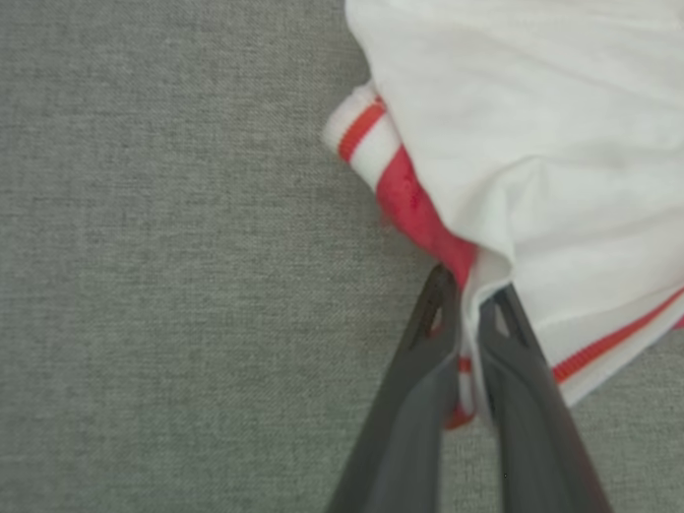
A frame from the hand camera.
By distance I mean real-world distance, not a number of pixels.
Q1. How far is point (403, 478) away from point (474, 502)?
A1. approx 8.3cm

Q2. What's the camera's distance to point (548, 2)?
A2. Point (548, 2) sits about 13.7cm away.

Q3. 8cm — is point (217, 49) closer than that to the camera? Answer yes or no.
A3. no

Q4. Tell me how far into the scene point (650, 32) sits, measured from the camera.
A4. It's 13.4cm away.

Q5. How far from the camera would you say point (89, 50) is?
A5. Maybe 15.2cm.

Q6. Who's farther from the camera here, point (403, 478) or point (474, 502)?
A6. Point (474, 502) sits farther back.

